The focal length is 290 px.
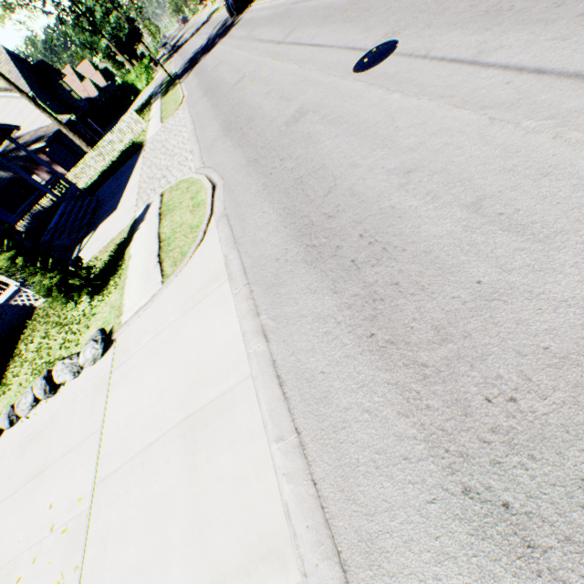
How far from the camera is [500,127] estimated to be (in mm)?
3920

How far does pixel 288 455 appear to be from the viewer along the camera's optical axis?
124 inches

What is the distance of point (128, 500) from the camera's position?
13.2ft

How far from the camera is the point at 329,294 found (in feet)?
13.1

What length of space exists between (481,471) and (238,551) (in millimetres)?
2387

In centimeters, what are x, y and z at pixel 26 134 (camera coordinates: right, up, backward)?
(-2859, 1692, -3139)

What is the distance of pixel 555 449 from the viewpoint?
2121mm

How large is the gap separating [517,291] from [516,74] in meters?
3.68

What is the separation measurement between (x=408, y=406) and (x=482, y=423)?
0.59 meters

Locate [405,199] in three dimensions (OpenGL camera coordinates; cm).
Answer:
(162, 132, -415)

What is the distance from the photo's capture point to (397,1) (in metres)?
8.13

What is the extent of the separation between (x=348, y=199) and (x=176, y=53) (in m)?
58.1

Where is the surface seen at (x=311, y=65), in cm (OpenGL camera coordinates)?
(62, 717, -923)

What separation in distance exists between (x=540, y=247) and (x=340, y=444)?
278 centimetres

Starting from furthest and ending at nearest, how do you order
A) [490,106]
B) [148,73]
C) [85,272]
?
1. [148,73]
2. [85,272]
3. [490,106]

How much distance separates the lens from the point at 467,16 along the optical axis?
19.0 feet

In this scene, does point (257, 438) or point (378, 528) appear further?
point (257, 438)

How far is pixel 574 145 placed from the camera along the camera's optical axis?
3236 mm

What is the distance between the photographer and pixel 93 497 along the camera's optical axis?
446 centimetres

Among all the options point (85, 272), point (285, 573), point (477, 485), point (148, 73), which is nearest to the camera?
point (477, 485)

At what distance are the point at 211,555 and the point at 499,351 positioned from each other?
346 cm

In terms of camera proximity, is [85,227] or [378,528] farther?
[85,227]

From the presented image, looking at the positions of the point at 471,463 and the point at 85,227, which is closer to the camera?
the point at 471,463
